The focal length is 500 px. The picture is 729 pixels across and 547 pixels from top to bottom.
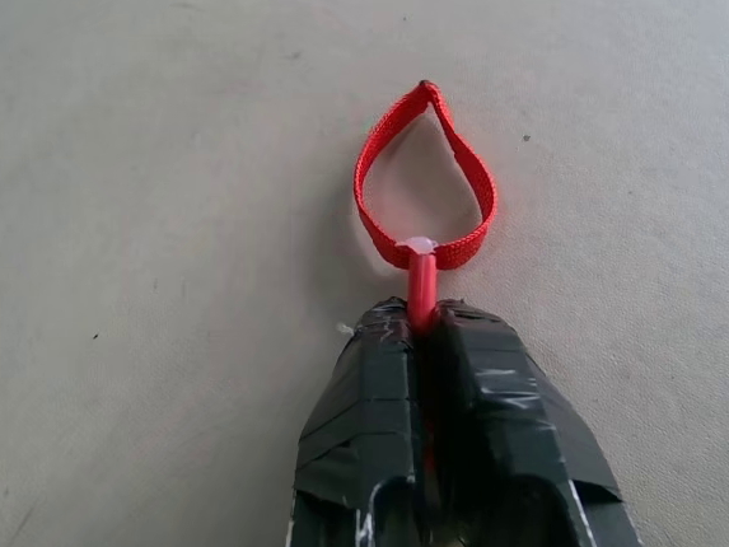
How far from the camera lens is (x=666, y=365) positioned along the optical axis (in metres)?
0.096

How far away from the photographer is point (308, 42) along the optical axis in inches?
5.92

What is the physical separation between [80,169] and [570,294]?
13.4 cm

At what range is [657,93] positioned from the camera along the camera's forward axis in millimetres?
129

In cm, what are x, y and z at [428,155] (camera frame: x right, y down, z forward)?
(1.6, -3.0, 12.8)

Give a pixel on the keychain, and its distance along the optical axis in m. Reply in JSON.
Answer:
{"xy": [420, 182], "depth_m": 0.125}

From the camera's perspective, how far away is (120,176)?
0.139m

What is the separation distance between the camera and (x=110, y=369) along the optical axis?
0.111 metres

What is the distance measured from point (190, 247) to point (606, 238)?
0.321 ft

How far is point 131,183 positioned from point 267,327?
62 mm

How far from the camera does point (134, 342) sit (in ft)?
0.372

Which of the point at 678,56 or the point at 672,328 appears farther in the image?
the point at 678,56

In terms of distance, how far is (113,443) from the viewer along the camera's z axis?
4.05 inches

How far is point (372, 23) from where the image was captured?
151 mm

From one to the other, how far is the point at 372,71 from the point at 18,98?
115mm

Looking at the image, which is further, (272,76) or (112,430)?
(272,76)

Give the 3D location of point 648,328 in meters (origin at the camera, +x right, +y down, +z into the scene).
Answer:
(0.057, 0.011, 0.100)
